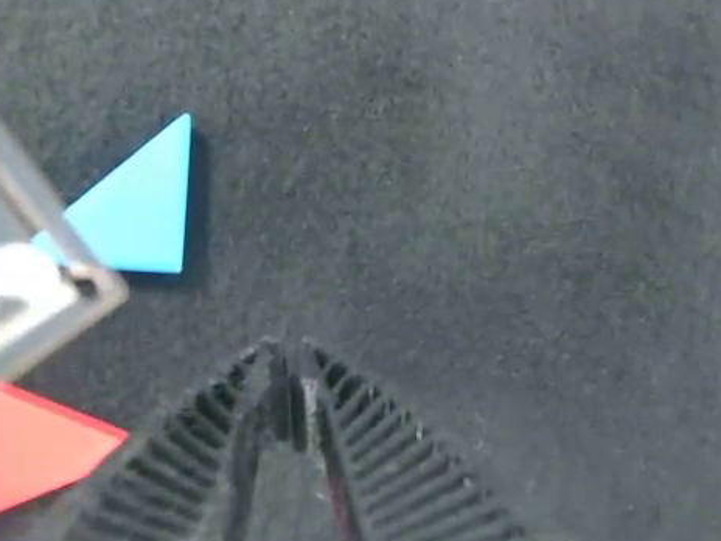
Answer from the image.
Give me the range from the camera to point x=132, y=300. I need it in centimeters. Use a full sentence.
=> The distance from the camera to point x=132, y=300 is 15.4 centimeters.
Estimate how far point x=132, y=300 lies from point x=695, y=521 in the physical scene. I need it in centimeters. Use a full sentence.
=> The actual distance between point x=695, y=521 and point x=132, y=300 is close to 14.8 centimeters.
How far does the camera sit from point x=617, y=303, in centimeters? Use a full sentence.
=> From the lens, point x=617, y=303 is about 17.7 centimeters away.
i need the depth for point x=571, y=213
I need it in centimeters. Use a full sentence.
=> In camera coordinates, point x=571, y=213 has a depth of 17.5 centimeters.
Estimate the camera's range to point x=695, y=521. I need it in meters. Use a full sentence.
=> Point x=695, y=521 is at a depth of 0.181 meters.
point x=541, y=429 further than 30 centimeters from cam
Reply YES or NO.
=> NO
